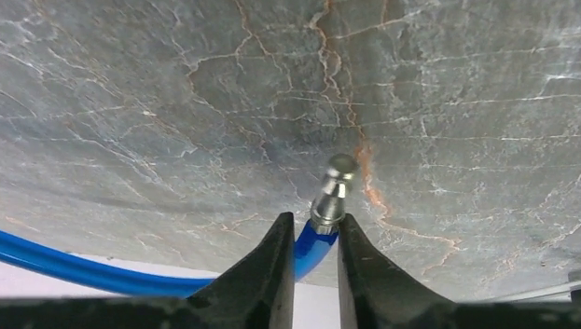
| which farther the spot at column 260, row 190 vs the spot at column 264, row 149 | the spot at column 260, row 190 |
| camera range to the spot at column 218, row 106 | 11.2 cm |
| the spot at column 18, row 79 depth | 11.4 cm |
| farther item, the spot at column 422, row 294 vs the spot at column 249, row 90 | the spot at column 249, row 90 |
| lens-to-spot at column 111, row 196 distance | 20.5 cm |
